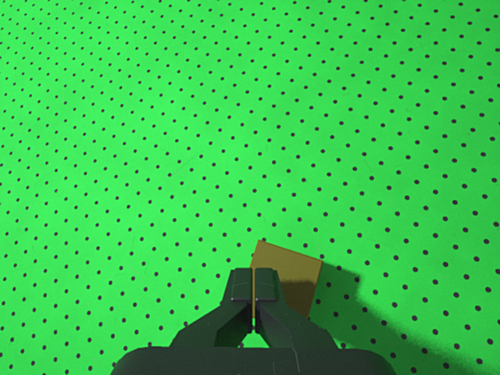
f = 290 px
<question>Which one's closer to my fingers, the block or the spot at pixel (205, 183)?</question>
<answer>the block</answer>
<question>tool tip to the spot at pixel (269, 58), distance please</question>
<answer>approximately 7.5 in</answer>
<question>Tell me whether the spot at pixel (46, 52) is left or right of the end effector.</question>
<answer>left</answer>
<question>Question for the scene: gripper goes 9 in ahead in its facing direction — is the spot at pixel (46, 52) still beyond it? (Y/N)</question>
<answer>N</answer>
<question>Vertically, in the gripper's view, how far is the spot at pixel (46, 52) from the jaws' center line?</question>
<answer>6.0 in up</answer>
